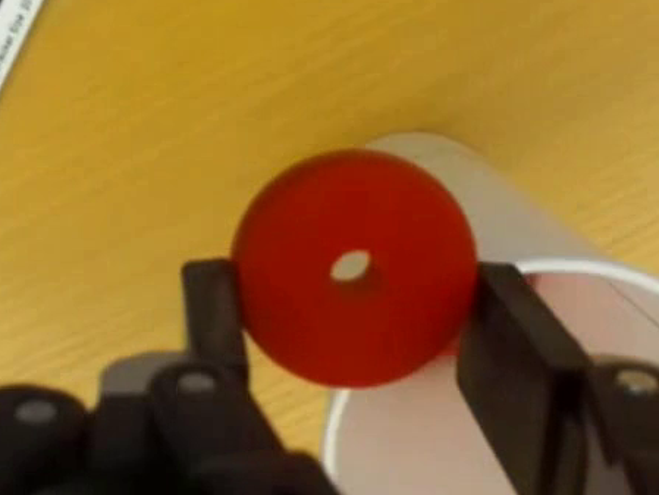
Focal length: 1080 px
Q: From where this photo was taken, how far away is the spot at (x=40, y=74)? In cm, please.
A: 28.8 cm
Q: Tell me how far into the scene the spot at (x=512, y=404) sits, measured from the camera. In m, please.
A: 0.153 m
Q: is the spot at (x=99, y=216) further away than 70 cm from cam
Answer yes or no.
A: No
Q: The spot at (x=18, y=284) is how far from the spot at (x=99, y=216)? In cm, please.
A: 3.3 cm
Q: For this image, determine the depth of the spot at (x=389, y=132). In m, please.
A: 0.317 m
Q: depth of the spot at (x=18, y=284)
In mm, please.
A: 317 mm
